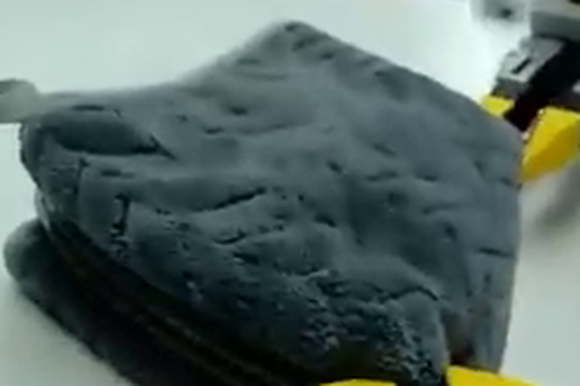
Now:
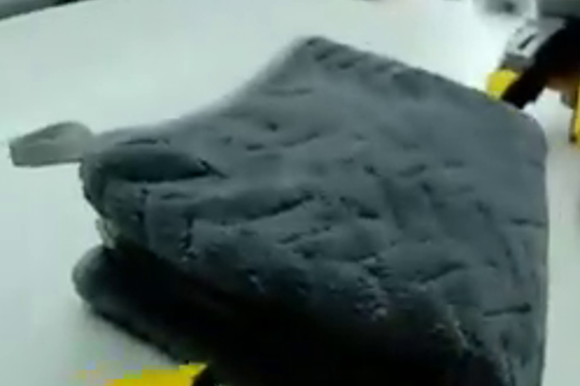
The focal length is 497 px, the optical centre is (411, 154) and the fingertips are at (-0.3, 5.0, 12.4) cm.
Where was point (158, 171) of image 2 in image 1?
[102, 142]
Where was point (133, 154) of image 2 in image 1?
[78, 120]
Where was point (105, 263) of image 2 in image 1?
[38, 241]
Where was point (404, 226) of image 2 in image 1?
[363, 238]
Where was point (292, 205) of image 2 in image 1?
[242, 199]
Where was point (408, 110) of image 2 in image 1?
[387, 110]
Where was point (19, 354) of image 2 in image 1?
out of view
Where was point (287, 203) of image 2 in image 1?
[237, 196]
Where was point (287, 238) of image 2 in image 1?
[232, 237]
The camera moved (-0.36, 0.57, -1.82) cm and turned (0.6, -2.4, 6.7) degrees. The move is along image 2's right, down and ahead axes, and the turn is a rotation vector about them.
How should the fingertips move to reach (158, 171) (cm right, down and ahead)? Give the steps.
Match in image 1: (102, 142)
Lens distortion: too large to triangulate
Depth ≈ 14.5 cm
Right of the camera ≈ -8.1 cm
Down from the camera ≈ 0.5 cm
From the fingertips = (right, down, depth) - fingertips = (-8.1, 0.5, 14.5) - (-0.3, 5.0, 12.4) = (-7.8, -4.5, 2.1) cm
Is that point where the fingertips would close? no
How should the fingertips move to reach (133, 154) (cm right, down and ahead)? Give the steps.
Match in image 1: (78, 120)
Lens distortion: too large to triangulate
Depth ≈ 14.1 cm
Right of the camera ≈ -8.9 cm
Down from the camera ≈ 0.0 cm
From the fingertips = (right, down, depth) - fingertips = (-8.9, 0.0, 14.1) - (-0.3, 5.0, 12.4) = (-8.6, -5.0, 1.7) cm
Is that point where the fingertips would close? no
